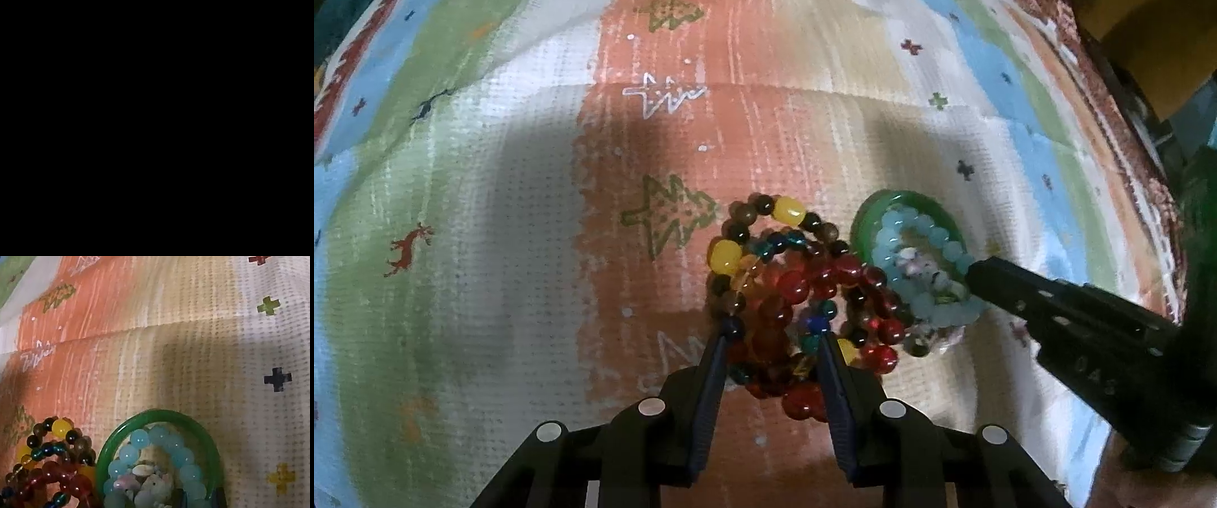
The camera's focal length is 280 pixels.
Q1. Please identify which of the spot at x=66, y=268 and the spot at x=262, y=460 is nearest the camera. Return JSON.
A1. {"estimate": "spot at x=262, y=460"}

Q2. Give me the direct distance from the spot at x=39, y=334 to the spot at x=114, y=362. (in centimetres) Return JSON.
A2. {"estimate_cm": 10.4}

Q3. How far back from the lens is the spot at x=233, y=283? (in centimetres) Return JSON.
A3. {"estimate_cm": 20.1}

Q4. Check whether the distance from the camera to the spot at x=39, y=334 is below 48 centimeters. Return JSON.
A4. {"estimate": true}

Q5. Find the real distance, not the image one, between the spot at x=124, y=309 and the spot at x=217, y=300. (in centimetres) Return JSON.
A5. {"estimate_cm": 7.5}

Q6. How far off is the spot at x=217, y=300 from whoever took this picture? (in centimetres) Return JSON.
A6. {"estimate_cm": 19.6}

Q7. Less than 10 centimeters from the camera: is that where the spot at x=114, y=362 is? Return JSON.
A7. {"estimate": false}

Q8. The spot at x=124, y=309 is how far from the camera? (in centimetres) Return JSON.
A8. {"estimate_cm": 22.5}

